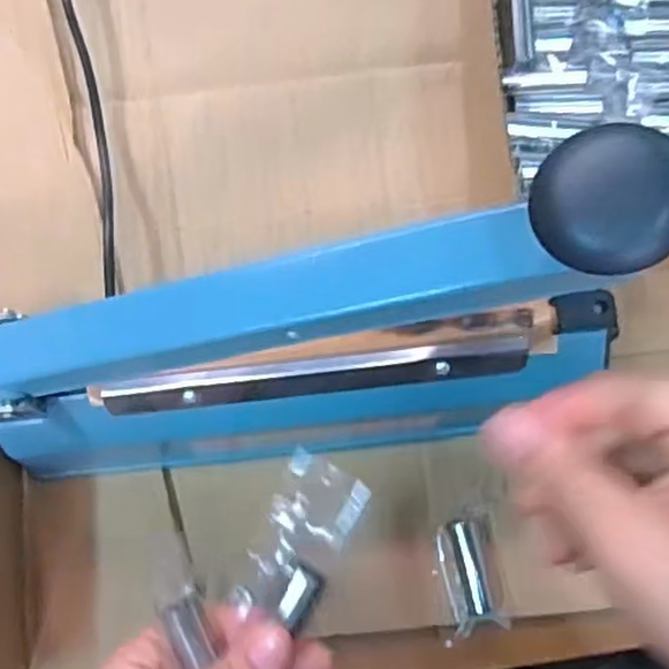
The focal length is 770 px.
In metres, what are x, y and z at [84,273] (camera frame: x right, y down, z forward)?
(-0.151, -0.036, 0.456)

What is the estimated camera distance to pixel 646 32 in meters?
0.46

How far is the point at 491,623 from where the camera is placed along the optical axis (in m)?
0.40

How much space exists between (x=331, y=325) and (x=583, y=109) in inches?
9.38

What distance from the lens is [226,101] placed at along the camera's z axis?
0.47 meters

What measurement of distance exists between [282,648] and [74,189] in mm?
305

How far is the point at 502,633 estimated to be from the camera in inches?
15.48

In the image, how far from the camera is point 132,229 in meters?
0.46

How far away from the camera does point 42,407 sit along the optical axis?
0.34m

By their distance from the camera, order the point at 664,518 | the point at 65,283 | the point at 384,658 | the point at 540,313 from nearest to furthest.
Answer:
the point at 664,518 → the point at 540,313 → the point at 384,658 → the point at 65,283

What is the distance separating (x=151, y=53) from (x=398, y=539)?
332 mm

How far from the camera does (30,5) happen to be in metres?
0.48

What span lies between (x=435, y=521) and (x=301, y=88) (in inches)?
10.46

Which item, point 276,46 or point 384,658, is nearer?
point 384,658

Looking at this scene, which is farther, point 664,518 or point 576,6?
point 576,6

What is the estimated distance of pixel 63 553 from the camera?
40.7 centimetres

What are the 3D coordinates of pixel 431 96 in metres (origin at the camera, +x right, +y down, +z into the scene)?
(0.056, -0.141, 0.478)

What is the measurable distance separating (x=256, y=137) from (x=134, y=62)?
0.313 ft

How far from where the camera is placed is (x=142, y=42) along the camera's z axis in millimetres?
488

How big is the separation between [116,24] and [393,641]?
15.94 inches

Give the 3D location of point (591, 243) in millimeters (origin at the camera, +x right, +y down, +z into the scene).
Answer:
(76, -26, 236)

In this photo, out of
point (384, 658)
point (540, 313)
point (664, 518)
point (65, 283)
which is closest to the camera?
point (664, 518)

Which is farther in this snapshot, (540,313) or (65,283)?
(65,283)
